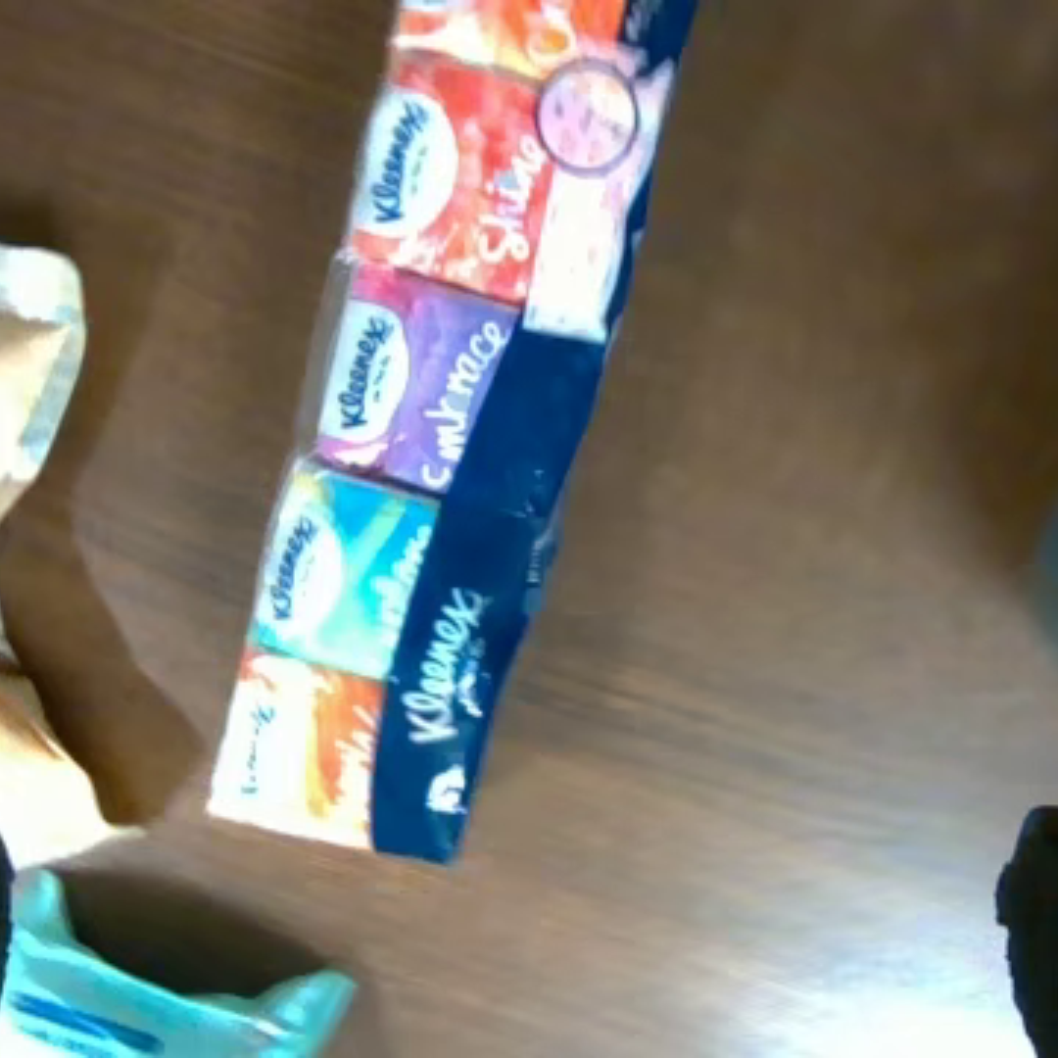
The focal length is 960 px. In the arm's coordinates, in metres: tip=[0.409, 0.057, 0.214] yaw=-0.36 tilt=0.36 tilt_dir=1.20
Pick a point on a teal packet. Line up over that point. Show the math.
Teal packet: at (80, 1009)
Going straight down, the gripper lands at: (536, 589)
Gap right in the picture ~ -0.142 m
Gap up in the picture ~ -0.139 m
Picture right, in the arm's axes = (cos(yaw), sin(yaw)) = (cos(-0.36), sin(-0.36)) = (0.936, -0.352)
Picture up, in the arm's axes = (-sin(yaw), cos(yaw)) = (0.352, 0.936)
Move = gap right * picture right + gap up * picture up = -0.142 * (0.936, -0.352) + (-0.139) * (0.352, 0.936) = (-0.182, -0.080) m
Target = tip + move = (0.409, 0.057) + (-0.182, -0.080) = (0.227, -0.023) m
Length of the move = sqrt((-0.182)**2 + (-0.080)**2) = 0.199 m
Lined up already (within 0.02 m)? 0.199 >= 0.02, so no
